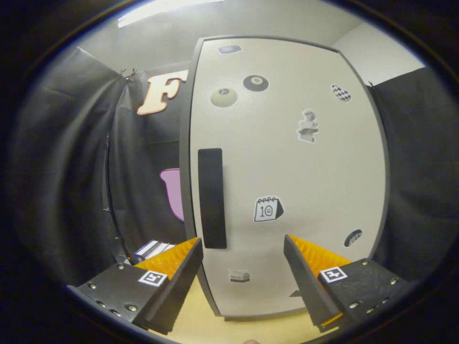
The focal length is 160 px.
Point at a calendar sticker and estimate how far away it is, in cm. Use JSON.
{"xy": [267, 209], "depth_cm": 21.7}
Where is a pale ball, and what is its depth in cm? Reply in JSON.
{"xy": [224, 97], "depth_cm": 21.0}
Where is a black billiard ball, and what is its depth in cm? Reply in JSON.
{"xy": [256, 83], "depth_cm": 21.1}
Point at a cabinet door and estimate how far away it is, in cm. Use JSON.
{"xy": [298, 181], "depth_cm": 21.5}
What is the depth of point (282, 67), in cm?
21.1
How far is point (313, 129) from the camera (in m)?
0.21
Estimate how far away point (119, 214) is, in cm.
60.4
